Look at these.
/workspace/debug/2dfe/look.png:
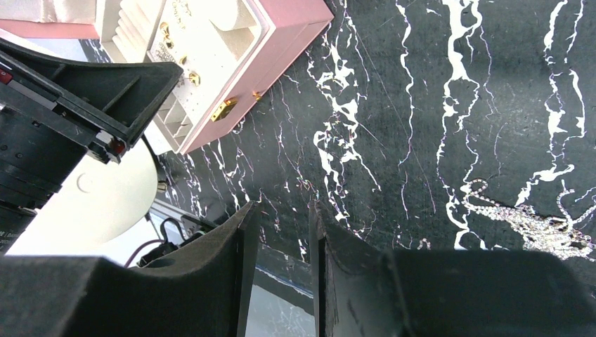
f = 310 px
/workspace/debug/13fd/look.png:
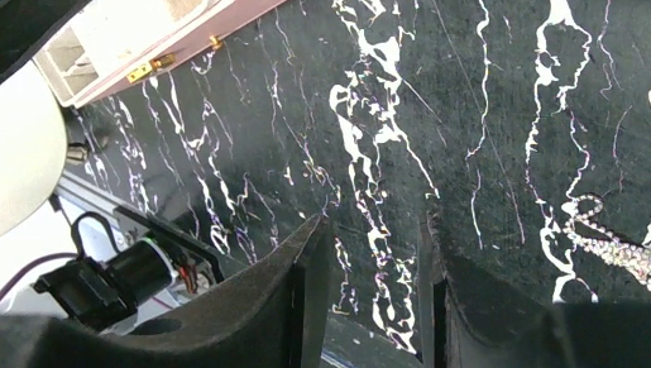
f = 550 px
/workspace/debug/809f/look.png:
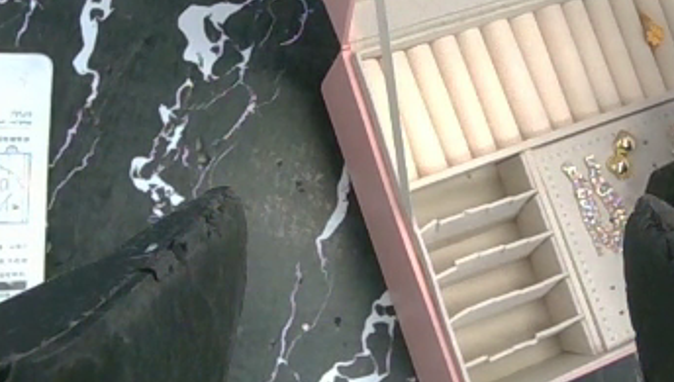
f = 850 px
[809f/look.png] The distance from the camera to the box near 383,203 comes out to 39.5 centimetres.
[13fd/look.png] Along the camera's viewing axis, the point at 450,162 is 29.7 centimetres out.
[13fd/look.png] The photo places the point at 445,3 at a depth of 25.0 centimetres.
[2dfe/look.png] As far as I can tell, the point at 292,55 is 28.3 centimetres from the camera.
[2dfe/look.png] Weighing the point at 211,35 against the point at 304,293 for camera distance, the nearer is the point at 211,35.
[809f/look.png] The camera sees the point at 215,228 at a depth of 13.3 centimetres.
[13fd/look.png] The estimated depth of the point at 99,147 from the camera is 65.3 centimetres.
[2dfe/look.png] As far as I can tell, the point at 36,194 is 21.1 centimetres from the camera.
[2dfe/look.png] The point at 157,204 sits 75.2 centimetres from the camera.
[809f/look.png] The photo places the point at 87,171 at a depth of 43.1 centimetres.
